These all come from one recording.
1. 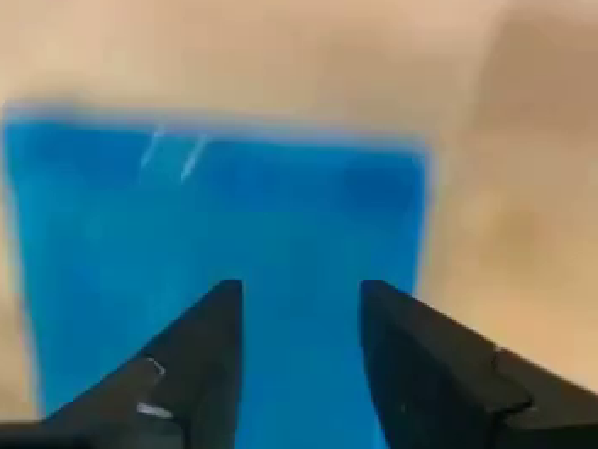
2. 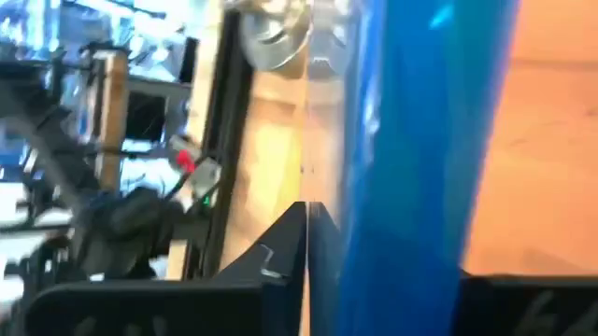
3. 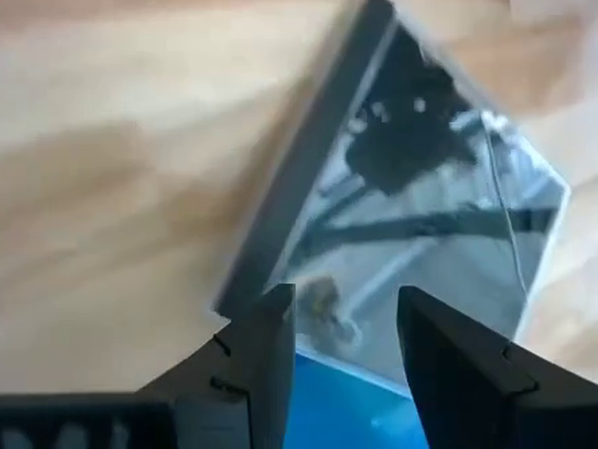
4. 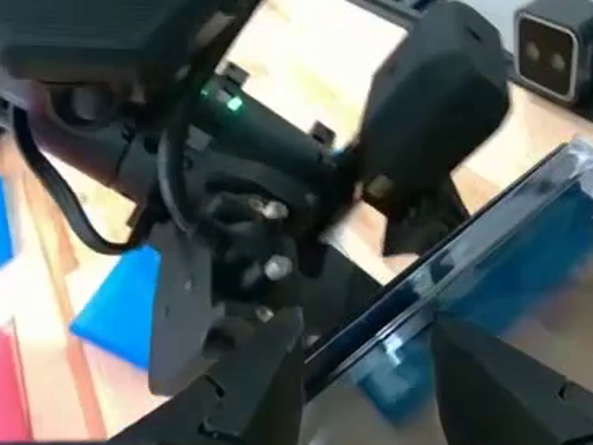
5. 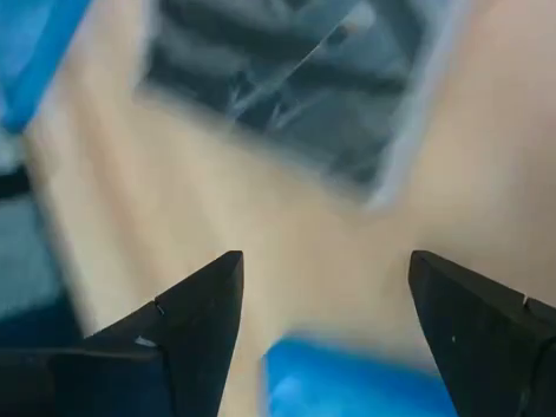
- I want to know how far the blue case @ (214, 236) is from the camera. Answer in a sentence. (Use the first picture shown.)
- The camera is 16.6 centimetres from the blue case @ (214, 236).
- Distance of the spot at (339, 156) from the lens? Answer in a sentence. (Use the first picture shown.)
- Its depth is about 14.5 centimetres.
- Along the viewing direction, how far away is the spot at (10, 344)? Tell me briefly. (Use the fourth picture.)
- About 35.2 centimetres from the camera.
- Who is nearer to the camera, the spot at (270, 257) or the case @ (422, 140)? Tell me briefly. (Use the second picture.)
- Should be the case @ (422, 140).
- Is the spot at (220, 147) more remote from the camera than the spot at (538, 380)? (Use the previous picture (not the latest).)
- yes
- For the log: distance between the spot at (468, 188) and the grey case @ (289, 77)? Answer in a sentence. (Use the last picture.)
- That's roughly 6.9 centimetres.
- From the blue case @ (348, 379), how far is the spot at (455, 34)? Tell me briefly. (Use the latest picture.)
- About 10.6 centimetres.
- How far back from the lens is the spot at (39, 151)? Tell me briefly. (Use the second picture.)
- About 36.4 centimetres.
